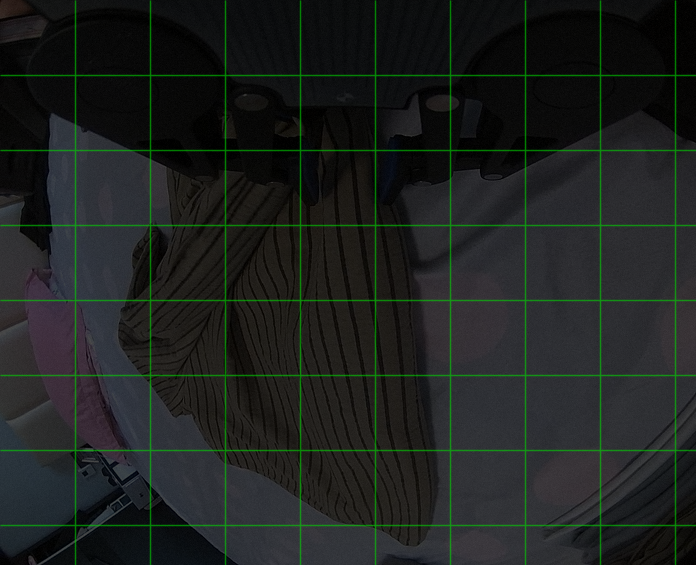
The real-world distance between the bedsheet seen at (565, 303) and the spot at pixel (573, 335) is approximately two centimetres.
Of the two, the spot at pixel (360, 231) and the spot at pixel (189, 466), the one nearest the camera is the spot at pixel (360, 231).
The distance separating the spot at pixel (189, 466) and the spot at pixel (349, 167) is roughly seventy centimetres.
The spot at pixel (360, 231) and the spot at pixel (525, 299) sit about nine centimetres from each other.
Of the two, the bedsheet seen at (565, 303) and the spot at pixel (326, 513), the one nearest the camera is the bedsheet seen at (565, 303).
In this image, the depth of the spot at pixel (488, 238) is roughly sixteen centimetres.
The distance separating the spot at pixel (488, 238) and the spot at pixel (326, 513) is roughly thirty-one centimetres.
